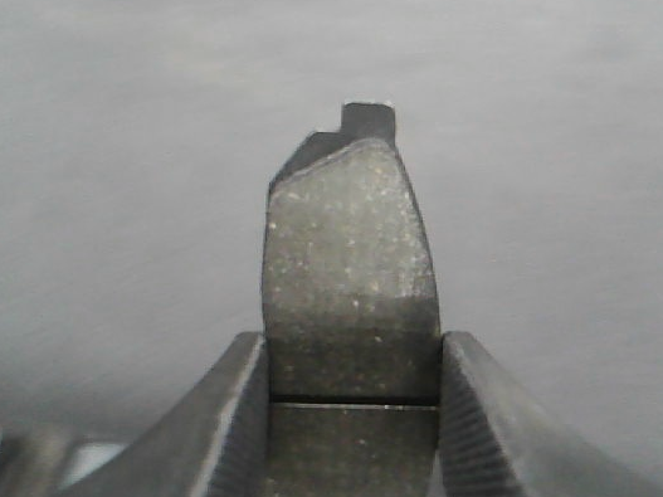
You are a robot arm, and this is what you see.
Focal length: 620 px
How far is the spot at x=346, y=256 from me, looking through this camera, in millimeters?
114 millimeters

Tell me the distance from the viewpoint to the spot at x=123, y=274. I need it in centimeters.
41.7 centimeters

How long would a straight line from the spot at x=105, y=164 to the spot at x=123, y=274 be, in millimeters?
114 millimeters

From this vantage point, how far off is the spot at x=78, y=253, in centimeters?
43.1 centimeters

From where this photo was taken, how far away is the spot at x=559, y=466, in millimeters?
75 millimeters

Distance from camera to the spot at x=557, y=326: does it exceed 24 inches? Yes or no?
No

